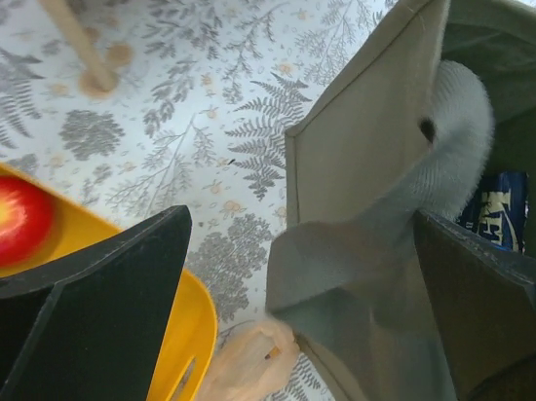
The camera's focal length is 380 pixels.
The blue snack packet at (x=497, y=210) is located 29.5 cm from the end effector's fingertips.
In the gripper's forward direction, the gap from the tips to the red apple measures 10.0 cm.
Compared with the jaws, the red apple is off to the left.
